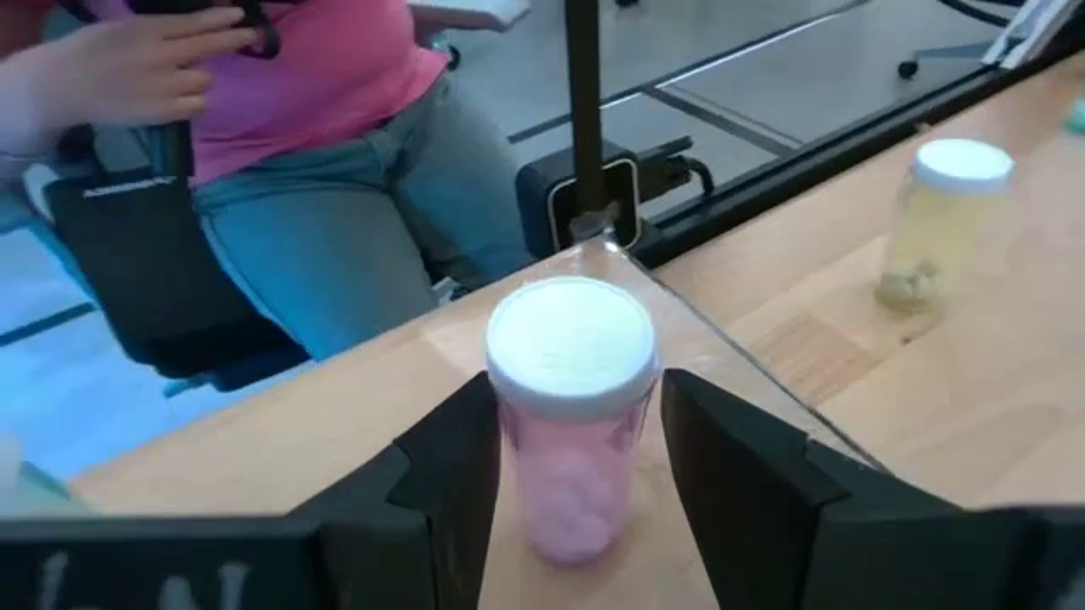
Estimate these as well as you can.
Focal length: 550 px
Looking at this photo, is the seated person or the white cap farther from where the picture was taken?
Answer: The seated person.
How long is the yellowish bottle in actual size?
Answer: Approximately 2.6 inches.
